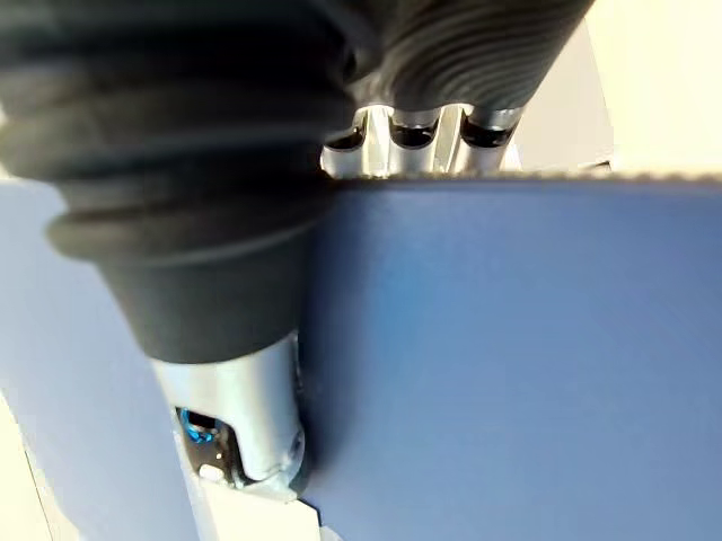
[request] which one is more distant pixel x=336, y=514 or pixel x=595, y=366
[reply] That's pixel x=336, y=514.
[request] Pixel x=439, y=487 vs pixel x=150, y=67: is the first one nearer the camera?
[reply] no
[request] How far into the scene is pixel x=466, y=95, counting from the camera?
[reply] Pixel x=466, y=95 sits about 8.7 centimetres away.
